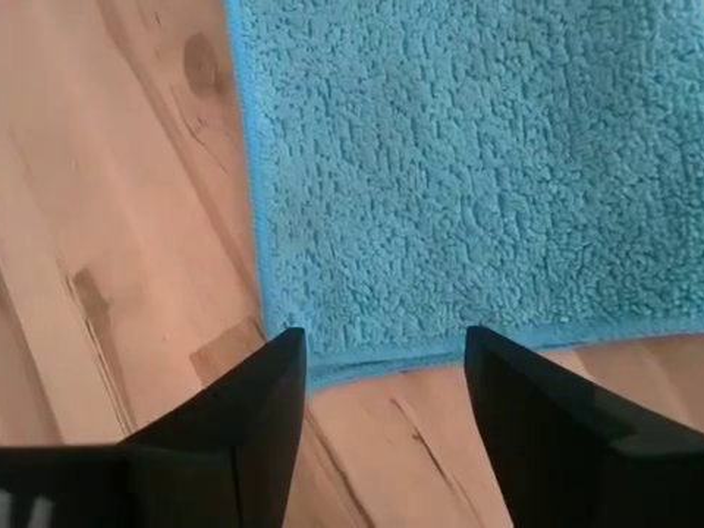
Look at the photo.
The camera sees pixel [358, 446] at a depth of 17.0 centimeters.
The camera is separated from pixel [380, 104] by 16.6 centimeters.
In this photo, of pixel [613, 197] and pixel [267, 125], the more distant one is pixel [267, 125].
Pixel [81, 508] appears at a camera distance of 3.6 centimeters.
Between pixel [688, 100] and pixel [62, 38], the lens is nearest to pixel [688, 100].
